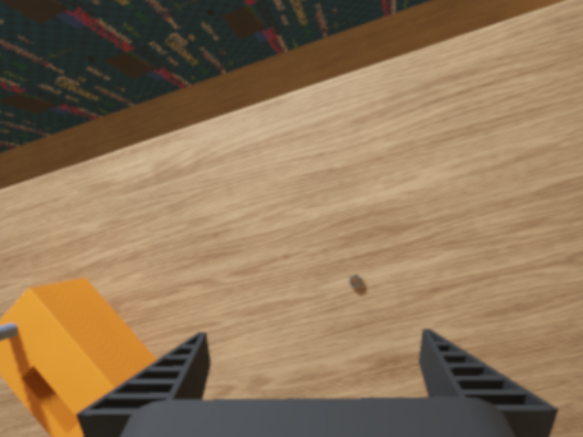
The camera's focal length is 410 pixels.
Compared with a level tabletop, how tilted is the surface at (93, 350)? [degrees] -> 89
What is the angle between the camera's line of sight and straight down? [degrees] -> 12
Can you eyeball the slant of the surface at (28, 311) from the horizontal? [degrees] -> 0
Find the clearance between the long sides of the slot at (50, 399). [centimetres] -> 1.6
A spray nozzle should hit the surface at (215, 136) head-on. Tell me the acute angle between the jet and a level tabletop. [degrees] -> 90
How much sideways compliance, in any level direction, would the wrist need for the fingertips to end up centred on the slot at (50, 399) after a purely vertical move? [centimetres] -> 24.7
